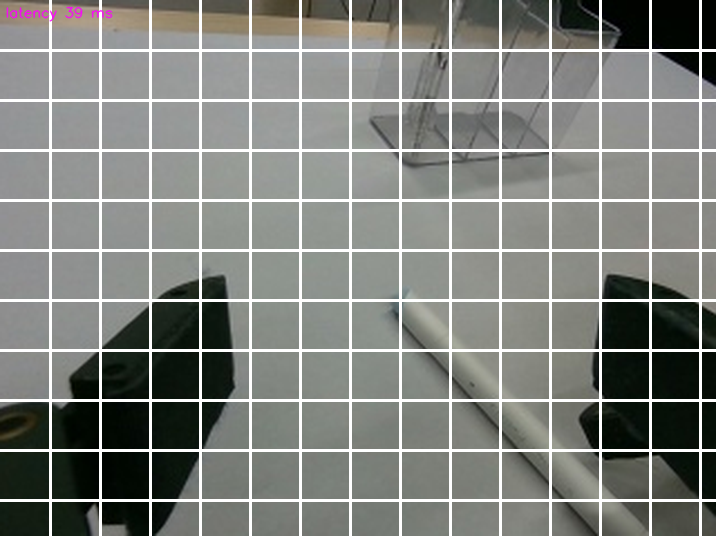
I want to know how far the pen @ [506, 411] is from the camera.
173 mm.
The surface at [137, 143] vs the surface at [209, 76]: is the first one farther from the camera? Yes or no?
No.
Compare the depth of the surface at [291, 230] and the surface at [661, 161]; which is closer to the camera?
The surface at [291, 230].
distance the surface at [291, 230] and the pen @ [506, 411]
125 mm.
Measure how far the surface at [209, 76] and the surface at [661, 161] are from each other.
342 mm.
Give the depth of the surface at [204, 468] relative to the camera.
149 mm.
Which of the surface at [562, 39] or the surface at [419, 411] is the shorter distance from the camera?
The surface at [419, 411].
